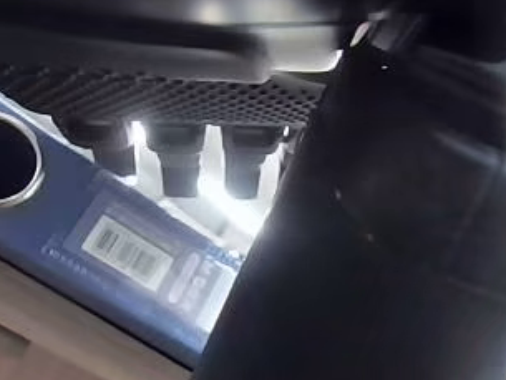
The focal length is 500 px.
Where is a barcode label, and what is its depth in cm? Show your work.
Location: (111, 241)
Edges: (91, 230), (163, 274)
Apparent size = sqrt((163 - 91)^2 + (274 - 230)^2) = 84 px
True size ≈ 2.3 cm
Distance = focal length * true size / apparent size = 500 * 2.3 / 84 = 13.7 cm
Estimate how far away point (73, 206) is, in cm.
13.8
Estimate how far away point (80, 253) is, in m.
0.135
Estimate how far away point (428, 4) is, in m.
0.048
